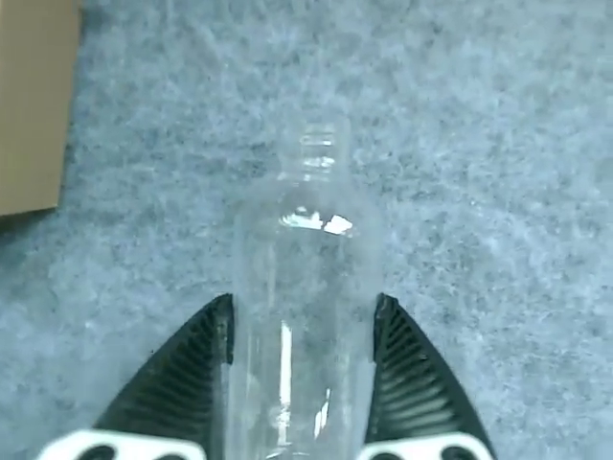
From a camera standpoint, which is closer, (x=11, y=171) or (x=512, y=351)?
(x=11, y=171)

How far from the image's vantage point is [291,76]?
0.132 m

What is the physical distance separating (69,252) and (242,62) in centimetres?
7.8

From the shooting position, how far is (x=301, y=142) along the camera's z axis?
0.134m

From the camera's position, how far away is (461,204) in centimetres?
14.0

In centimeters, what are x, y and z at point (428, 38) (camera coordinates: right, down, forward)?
(3.4, -5.9, 13.4)

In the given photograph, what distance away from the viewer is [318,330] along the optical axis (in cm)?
12.9

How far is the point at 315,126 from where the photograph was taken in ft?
0.439

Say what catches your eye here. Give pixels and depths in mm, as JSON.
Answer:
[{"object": "uncapped bottle", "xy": [305, 231], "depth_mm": 128}]

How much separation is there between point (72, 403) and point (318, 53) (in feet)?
0.438

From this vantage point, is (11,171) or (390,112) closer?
(11,171)

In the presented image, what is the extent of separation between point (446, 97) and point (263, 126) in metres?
0.058

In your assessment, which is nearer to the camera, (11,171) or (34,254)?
(11,171)

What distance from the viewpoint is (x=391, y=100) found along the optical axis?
0.135 metres

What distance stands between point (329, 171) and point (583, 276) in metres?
0.093

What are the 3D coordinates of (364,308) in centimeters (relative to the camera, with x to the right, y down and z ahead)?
(1.4, 2.3, 13.1)

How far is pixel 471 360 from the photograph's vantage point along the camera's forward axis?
5.73 inches

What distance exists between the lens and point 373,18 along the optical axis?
0.434ft
